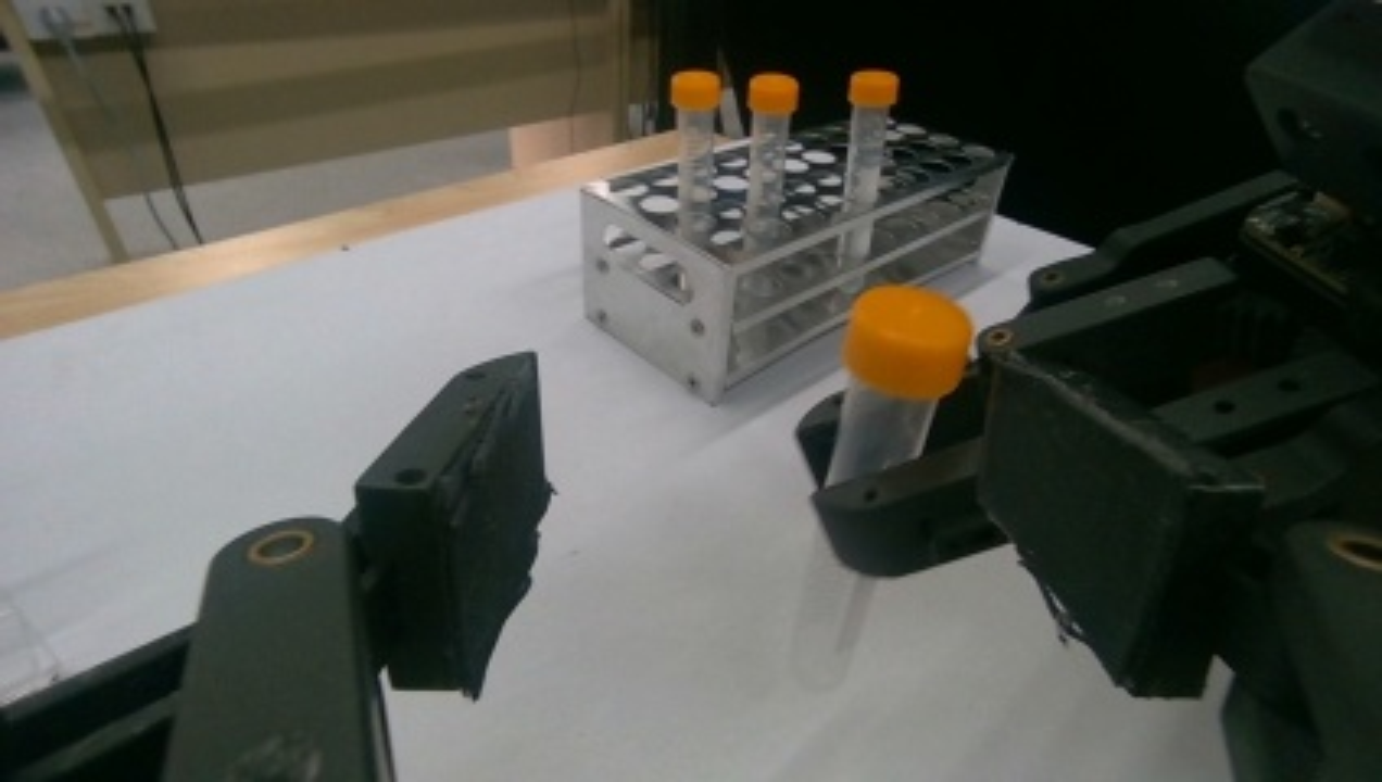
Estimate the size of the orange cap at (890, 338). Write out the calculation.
Actual span ≈ 2.0 cm
Edge pixels: (849, 332), (965, 351)
Span in the image = √((965 − 849)² + (351 − 332)²) = 118 px
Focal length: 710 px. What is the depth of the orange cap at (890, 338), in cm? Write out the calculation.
Distance = focal length × actual span ÷ span in the image = 710 × 2.0 ÷ 118 = 12.0 cm
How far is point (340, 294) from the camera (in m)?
0.391
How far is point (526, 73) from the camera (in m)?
1.636
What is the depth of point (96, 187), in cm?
125.7
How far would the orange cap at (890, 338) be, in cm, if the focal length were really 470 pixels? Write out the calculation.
Distance = focal length × actual span ÷ span in the image = 470 × 2.0 ÷ 118 = 8.0 cm
